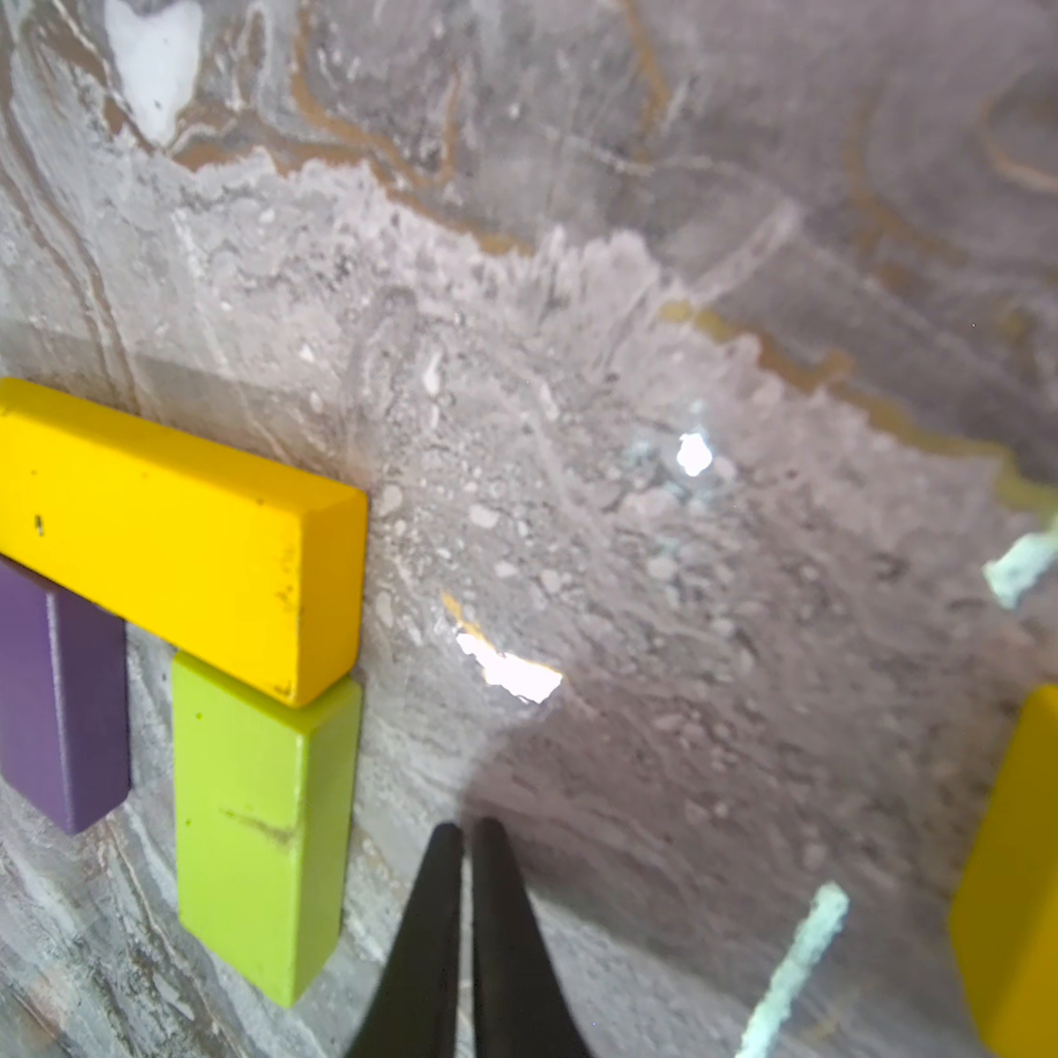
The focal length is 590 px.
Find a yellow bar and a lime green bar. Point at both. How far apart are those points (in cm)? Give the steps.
Yellow bar: pixel (155, 532), depth: about 9.2 cm
Lime green bar: pixel (259, 825), depth: about 9.9 cm
Offset across the image: about 4.8 cm
Depth offset = 9.9 - 9.2 = 0.7 cm
Distance = sqrt(offset across the image^2 + depth offset^2) = sqrt(4.8^2 + 0.7^2) = 4.9 cm
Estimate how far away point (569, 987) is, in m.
0.10
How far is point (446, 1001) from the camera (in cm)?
7.1
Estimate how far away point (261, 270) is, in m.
0.09
